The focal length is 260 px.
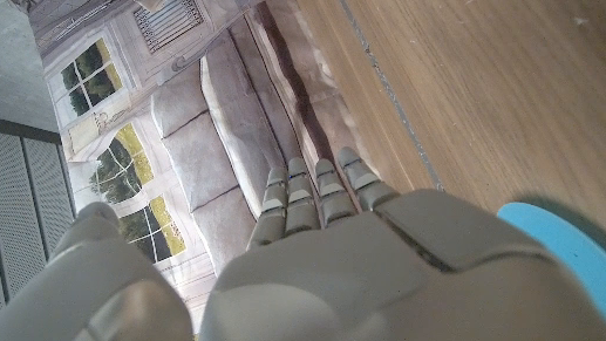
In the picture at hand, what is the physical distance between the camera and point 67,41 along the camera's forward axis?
2.522 feet

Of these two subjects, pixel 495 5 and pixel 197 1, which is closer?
pixel 495 5

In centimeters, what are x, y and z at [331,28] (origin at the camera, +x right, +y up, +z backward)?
(5.0, 24.7, -50.4)

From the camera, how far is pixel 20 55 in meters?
0.986

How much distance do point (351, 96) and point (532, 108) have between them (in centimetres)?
40.9

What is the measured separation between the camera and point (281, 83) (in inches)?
25.03

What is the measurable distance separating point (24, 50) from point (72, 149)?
673 millimetres

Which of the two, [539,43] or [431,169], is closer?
[539,43]

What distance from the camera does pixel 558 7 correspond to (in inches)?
5.50

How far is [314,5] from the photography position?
1.781ft

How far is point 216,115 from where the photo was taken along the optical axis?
607 millimetres

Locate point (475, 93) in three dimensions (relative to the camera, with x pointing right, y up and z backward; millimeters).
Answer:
(129, 54, -217)

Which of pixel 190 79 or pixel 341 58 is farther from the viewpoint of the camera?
pixel 190 79

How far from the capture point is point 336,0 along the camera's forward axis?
1.360 feet

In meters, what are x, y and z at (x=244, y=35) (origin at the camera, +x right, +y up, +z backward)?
(-0.151, 0.313, -0.646)

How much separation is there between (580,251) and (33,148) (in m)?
2.056

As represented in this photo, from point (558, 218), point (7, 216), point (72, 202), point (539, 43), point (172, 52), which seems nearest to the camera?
point (539, 43)

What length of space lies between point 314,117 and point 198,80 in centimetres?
30.4

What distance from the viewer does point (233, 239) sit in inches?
23.17

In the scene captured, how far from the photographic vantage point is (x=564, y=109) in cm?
15.9

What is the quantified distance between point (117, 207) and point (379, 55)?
76.4cm

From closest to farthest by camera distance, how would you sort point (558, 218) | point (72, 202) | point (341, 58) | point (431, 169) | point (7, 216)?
point (558, 218)
point (431, 169)
point (341, 58)
point (7, 216)
point (72, 202)

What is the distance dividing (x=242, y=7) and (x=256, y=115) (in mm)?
286
